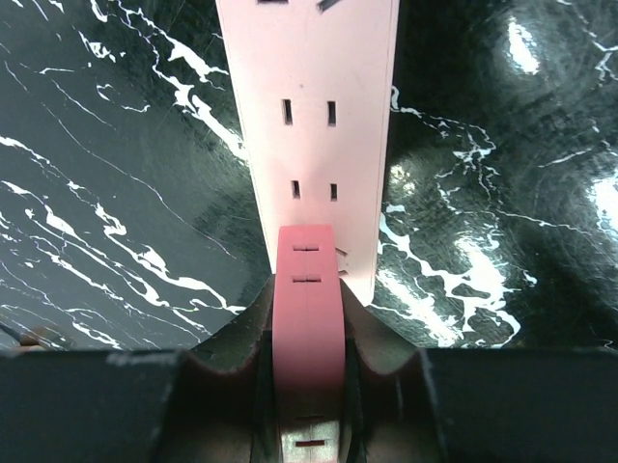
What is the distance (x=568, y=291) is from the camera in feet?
0.552

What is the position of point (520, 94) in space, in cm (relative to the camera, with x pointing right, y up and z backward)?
(6.4, 4.4, -11.5)

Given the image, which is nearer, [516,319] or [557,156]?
[557,156]

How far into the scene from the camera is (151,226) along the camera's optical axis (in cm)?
20.9

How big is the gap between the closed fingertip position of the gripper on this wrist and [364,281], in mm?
24

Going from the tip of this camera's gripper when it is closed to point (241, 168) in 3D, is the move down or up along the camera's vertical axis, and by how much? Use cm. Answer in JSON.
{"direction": "up", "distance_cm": 4.9}

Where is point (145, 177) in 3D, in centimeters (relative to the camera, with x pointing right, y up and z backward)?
(-8.1, 2.8, -18.3)

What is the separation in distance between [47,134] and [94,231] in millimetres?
66

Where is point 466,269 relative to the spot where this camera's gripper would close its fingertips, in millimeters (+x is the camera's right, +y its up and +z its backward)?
(73, 4, -25)

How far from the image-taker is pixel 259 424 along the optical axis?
8.5 centimetres

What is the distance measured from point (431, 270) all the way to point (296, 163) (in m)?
0.097

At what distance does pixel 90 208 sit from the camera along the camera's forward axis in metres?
0.212

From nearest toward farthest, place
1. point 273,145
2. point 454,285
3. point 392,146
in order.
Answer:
point 273,145, point 392,146, point 454,285

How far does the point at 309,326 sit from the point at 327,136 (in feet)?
0.175

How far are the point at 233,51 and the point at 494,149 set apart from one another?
9.2 centimetres

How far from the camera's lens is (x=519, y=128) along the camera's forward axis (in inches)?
4.84

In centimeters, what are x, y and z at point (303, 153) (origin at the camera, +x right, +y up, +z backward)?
(-0.3, 2.4, -11.2)

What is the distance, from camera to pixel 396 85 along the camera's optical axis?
12.3 centimetres

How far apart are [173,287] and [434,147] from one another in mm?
191

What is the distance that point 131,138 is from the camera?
16.7 centimetres

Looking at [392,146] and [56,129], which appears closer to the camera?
[392,146]

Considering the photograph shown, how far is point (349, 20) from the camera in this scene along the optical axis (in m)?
0.088

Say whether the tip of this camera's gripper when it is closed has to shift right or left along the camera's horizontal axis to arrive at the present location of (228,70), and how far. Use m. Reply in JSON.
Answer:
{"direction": "left", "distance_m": 0.028}

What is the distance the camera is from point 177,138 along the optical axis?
161mm

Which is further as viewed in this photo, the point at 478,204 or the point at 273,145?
the point at 478,204

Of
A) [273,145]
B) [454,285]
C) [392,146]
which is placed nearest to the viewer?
[273,145]

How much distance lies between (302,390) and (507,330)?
0.494ft
